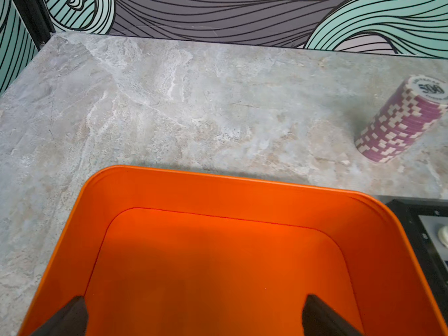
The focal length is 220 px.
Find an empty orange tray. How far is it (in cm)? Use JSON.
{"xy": [225, 180], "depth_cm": 14.0}
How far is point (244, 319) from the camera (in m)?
0.145
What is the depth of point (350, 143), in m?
0.240
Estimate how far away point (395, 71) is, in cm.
32.1
